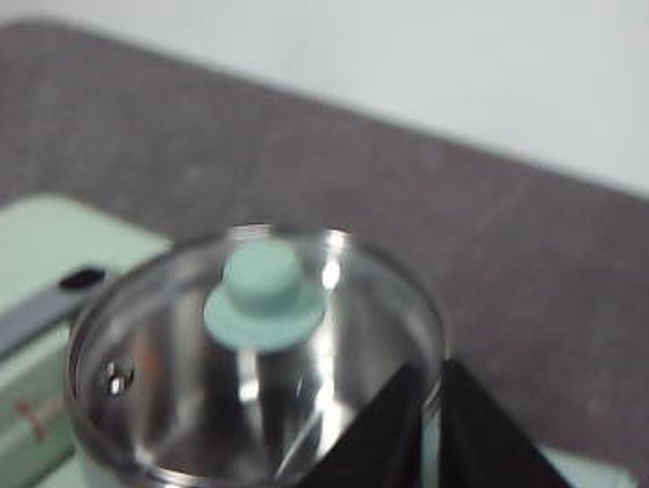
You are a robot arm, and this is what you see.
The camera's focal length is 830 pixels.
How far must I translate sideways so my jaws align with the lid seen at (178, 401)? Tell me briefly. 11.3 centimetres left.
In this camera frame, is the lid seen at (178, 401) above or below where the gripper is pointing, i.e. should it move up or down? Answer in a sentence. Nudge it down.
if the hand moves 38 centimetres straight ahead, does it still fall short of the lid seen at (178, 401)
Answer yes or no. no
